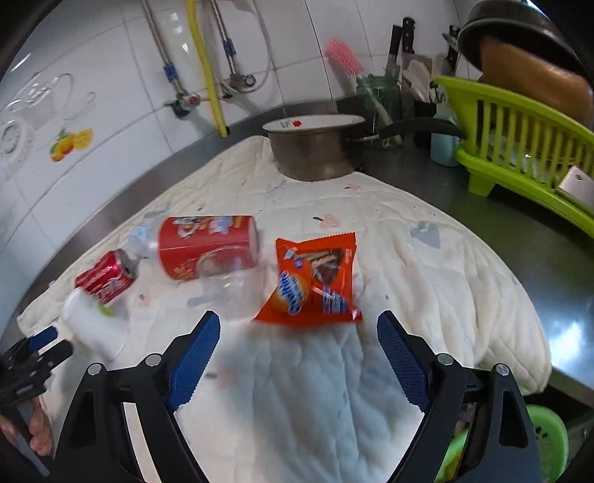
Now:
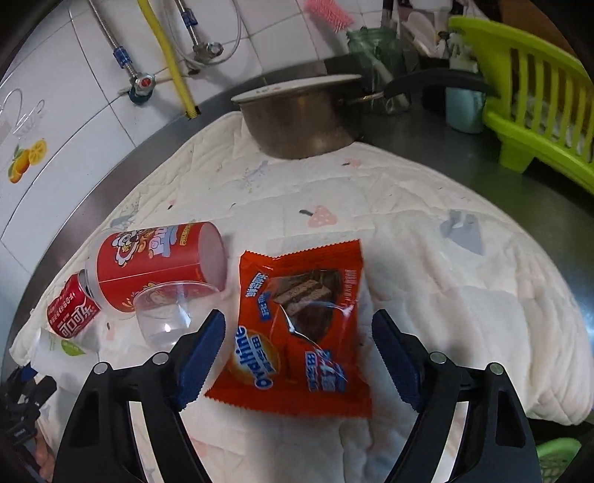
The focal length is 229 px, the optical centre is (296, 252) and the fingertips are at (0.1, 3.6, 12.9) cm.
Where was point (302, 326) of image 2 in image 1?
[320, 275]
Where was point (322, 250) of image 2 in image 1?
[331, 238]
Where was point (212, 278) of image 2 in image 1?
[253, 254]
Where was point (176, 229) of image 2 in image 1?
[231, 217]
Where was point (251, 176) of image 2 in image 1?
[273, 191]
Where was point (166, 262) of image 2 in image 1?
[223, 238]
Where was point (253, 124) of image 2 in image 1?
[278, 151]
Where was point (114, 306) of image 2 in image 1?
[166, 271]
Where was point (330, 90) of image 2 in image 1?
[341, 131]
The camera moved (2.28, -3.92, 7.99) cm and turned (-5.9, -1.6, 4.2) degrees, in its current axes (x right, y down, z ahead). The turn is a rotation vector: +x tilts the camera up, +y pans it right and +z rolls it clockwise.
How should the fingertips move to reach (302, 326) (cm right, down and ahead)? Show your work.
Same point in image 1: (320, 275)
Lens distortion: small
Corrected for the turn = (320, 275) rotated by (5.9, 1.6, -4.2) degrees = (327, 249)
Disparity in y = 249 - 326 = -77 px
Pixels from centre = 249 - 252 = -3 px
Depth = (focal length × move down - pixels from centre × move ahead) / disparity = (229 × (-3.92) - (-3) × 7.99) / (-77) = (-897.68 - (-23.97)) / (-77) = -873.71 / (-77) = 11.3 cm
Right of the camera = (x - centre x) × depth / focal length = (302 - 296) × 11.3 / 229 = 0.3 cm
Down from the camera = (y - centre y) × depth / focal length = (326 - 252) × 11.3 / 229 = 3.7 cm
Offset = (right, down, depth) - fingertips = (0.3, 3.7, 11.3) - (0.1, 3.6, 12.9) = (0.2, 0.1, -1.6) cm
If I closed now, would that point be between the fingertips? yes
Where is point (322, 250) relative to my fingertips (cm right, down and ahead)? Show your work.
Same point in image 1: (331, 238)
Lens distortion: small
Corrected for the turn = (331, 238) rotated by (5.9, 1.6, -4.2) degrees = (336, 211)
Disparity in y = 211 - 250 = -39 px
Pixels from centre = 211 - 252 = -41 px
Depth = (focal length × move down - pixels from centre × move ahead) / disparity = (229 × (-3.92) - (-41) × 7.99) / (-39) = (-897.68 - (-327.59)) / (-39) = -570.09 / (-39) = 14.6 cm
Right of the camera = (x - centre x) × depth / focal length = (322 - 296) × 14.6 / 229 = 1.7 cm
Down from the camera = (y - centre y) × depth / focal length = (250 - 252) × 14.6 / 229 = -0.1 cm
Offset = (right, down, depth) - fingertips = (1.7, -0.1, 14.6) - (0.1, 3.6, 12.9) = (1.6, -3.7, 1.7) cm
If I closed now, would that point be between the fingertips? no
